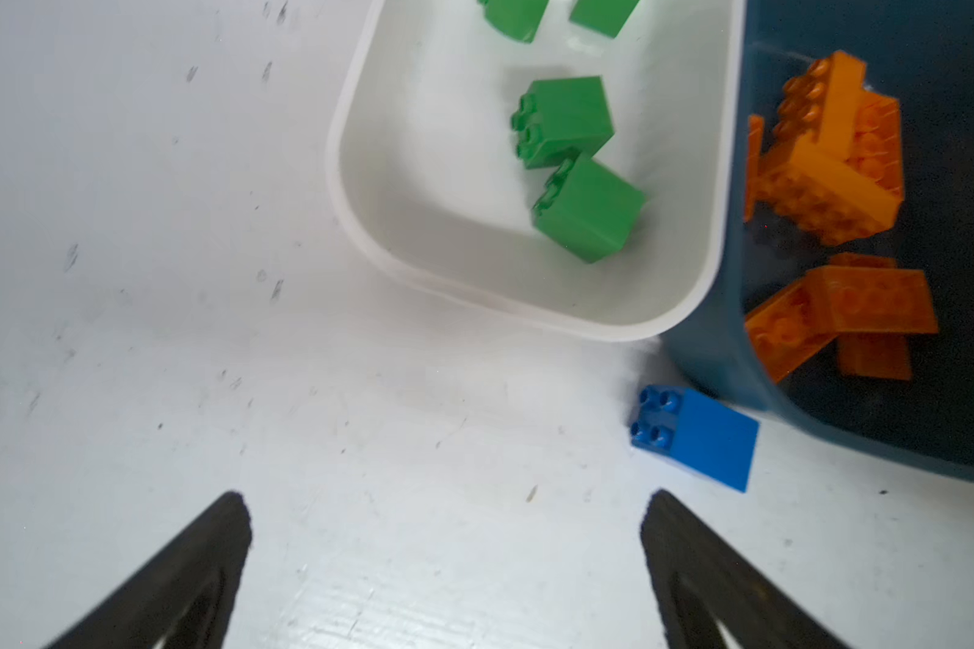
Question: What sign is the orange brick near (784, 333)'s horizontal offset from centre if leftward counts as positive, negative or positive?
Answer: negative

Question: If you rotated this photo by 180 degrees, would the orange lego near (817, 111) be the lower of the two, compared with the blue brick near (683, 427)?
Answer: yes

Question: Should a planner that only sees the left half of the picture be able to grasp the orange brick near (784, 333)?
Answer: no

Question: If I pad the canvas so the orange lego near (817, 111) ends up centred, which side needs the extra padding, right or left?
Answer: right

